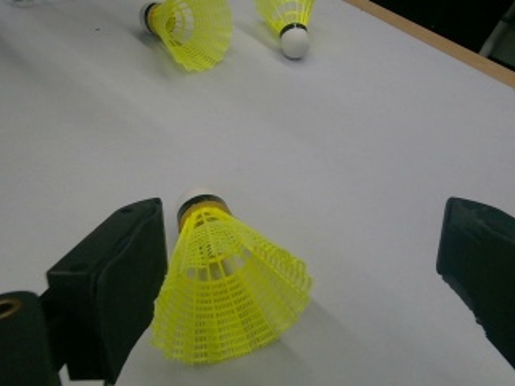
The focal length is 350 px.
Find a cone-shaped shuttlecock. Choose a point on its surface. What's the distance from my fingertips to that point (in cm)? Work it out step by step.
Where the fingertips would meet: at (299, 213), depth ≈ 11.2 cm
Cone-shaped shuttlecock: at (227, 285), depth ≈ 17.1 cm
Ahead = object depth − fingertip depth = 17.1 − 11.2 = 5.9 cm
Right of the fingertips ≈ -3.0 cm
Down from the fingertips ≈ 3.9 cm
Straight-line distance = √(ahead² + right² + down²) = √(5.9² + (-3.0)² + 3.9²) = 7.7 cm
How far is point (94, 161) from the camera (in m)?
0.211
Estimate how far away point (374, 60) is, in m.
0.357
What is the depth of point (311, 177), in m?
0.234
